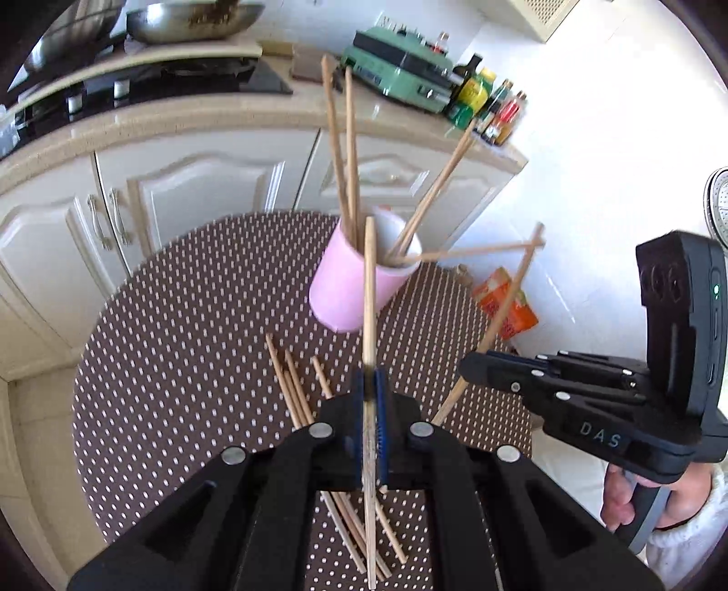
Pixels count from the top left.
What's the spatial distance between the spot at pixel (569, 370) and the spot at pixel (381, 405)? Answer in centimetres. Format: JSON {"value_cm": 14.2}
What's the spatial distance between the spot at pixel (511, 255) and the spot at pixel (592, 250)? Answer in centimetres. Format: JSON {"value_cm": 34.8}
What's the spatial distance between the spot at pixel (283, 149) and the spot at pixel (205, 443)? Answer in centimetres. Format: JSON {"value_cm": 47.4}
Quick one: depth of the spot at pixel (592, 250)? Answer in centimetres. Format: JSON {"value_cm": 73.0}
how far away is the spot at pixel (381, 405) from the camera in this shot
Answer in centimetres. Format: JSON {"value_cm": 9.3}
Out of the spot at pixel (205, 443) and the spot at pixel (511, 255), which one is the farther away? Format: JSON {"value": "spot at pixel (511, 255)"}
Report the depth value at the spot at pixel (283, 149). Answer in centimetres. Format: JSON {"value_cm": 44.1}
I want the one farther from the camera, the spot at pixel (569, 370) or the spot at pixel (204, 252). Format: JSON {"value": "spot at pixel (204, 252)"}
